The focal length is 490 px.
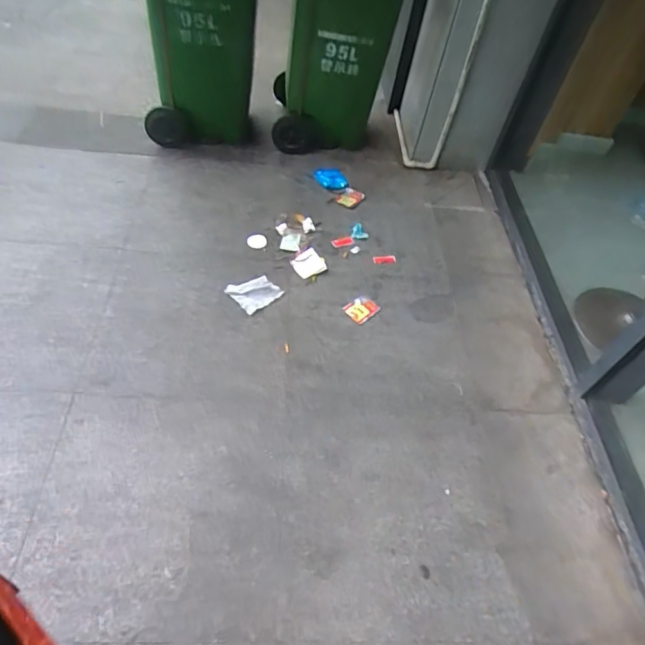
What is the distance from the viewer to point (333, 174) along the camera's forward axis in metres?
1.920

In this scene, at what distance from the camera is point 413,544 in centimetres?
120.7

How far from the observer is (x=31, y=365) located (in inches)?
54.18

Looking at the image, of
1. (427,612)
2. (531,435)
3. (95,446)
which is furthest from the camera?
(531,435)

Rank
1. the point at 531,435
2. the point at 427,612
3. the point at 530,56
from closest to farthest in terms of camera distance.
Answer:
1. the point at 427,612
2. the point at 531,435
3. the point at 530,56

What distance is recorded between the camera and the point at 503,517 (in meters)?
1.283

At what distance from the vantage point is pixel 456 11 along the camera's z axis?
173.9 centimetres

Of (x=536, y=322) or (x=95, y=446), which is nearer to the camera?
(x=95, y=446)

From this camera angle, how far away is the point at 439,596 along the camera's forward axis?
1.134m

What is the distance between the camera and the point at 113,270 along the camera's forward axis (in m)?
1.555

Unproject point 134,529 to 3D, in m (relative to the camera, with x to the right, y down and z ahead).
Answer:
(-0.451, 0.499, 1.178)

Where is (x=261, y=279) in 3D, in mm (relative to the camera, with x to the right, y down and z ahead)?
(-200, -143, 1621)

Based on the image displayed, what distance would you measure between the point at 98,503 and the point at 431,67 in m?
1.900

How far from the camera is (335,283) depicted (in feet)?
5.409

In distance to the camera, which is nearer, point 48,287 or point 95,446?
point 95,446

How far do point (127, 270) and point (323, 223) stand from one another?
0.707 m

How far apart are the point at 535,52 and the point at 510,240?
72.5cm

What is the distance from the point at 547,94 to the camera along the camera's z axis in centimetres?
187.6

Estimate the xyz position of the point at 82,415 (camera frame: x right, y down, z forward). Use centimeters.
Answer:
(-65.1, 25.1, 132.8)

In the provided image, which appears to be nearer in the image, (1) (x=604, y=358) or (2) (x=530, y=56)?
(1) (x=604, y=358)

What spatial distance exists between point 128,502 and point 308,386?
1.758 ft

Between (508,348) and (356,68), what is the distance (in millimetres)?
1177

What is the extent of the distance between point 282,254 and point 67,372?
0.774 meters
